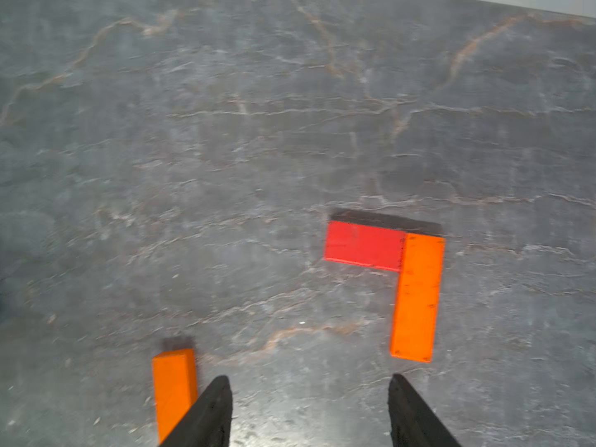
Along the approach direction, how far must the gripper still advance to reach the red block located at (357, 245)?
136 millimeters.
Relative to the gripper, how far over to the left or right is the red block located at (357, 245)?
Right: 36 millimeters.
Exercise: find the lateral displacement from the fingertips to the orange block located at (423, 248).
Right: 88 millimeters.
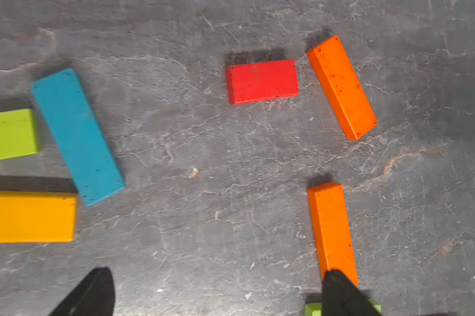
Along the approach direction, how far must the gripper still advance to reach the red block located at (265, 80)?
175 millimeters.
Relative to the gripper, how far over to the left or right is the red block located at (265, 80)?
Right: 44 millimeters.
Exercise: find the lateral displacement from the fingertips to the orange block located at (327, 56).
Right: 103 millimeters.
